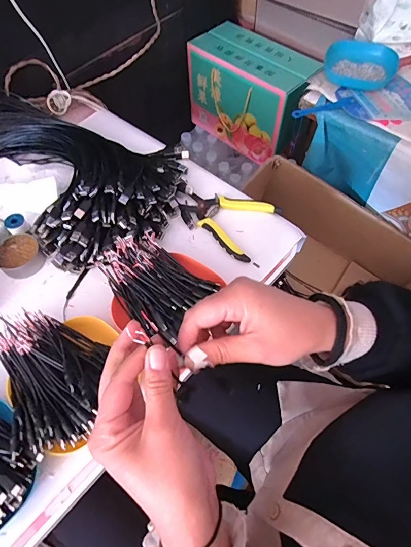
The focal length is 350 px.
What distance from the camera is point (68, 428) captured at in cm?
36.1

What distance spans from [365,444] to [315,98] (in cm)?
62.1

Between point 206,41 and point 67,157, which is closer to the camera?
point 67,157

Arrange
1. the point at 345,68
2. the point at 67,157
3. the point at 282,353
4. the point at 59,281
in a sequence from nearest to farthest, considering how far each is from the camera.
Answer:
the point at 282,353, the point at 59,281, the point at 67,157, the point at 345,68

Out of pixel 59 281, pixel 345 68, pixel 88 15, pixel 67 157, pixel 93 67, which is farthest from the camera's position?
pixel 88 15

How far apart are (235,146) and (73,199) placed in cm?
63.3

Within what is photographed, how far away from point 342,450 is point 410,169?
53.0cm

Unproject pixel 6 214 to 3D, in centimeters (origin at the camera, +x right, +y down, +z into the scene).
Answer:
(-32.6, -9.7, 56.8)

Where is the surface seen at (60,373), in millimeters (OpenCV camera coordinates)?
(-163, 112, 390)

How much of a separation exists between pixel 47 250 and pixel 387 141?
60.5 centimetres

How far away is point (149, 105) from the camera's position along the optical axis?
3.301 ft

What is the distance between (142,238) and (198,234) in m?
0.092

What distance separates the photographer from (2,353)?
0.407m

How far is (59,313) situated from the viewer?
0.484 meters

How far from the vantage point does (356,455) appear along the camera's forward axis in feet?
0.881

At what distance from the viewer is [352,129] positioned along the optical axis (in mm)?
640

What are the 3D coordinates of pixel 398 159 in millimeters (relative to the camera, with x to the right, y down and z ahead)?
(342, -203, 615)

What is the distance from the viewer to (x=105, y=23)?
87.1 cm

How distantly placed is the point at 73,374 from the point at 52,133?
44.1cm

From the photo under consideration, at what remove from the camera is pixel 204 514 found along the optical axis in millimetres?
226

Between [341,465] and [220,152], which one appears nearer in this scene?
[341,465]

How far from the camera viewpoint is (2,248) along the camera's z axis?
0.515 m

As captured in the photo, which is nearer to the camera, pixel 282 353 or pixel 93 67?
pixel 282 353
